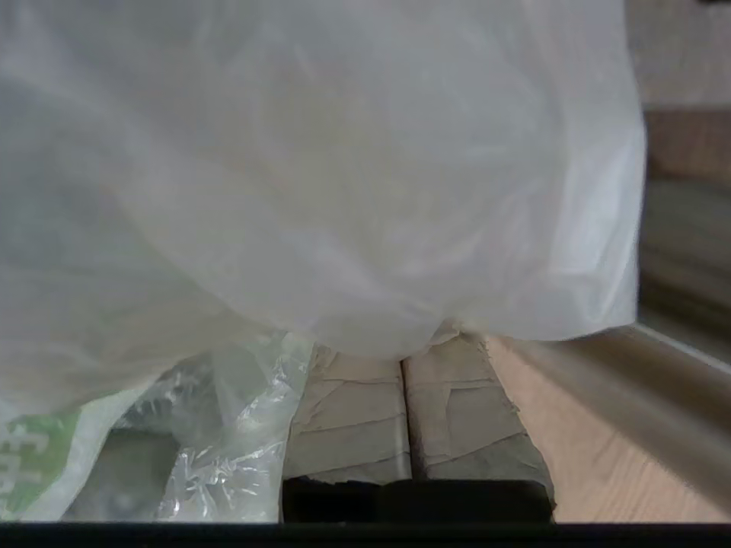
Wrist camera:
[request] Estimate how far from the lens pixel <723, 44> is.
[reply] around 0.477 meters
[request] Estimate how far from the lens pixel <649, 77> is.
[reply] around 0.470 meters
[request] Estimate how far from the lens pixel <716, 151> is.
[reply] around 0.503 meters
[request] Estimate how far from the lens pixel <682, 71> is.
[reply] around 0.475 meters
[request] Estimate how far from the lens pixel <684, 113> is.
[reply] around 0.486 meters
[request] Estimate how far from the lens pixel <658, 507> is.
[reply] around 0.581 meters
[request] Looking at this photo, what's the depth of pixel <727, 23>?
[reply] around 0.472 meters
